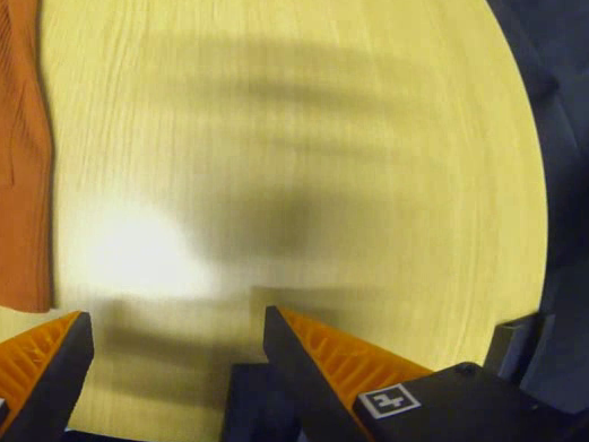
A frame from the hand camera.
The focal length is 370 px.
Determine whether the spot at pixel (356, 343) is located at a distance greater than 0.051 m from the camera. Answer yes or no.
Yes.

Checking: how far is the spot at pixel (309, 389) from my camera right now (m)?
Depth: 0.105 m.

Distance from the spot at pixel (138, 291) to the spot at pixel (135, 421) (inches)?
Roughly 3.7 in.

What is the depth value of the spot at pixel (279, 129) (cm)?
Approximately 19.5 cm.

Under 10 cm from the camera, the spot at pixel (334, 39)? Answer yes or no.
No.

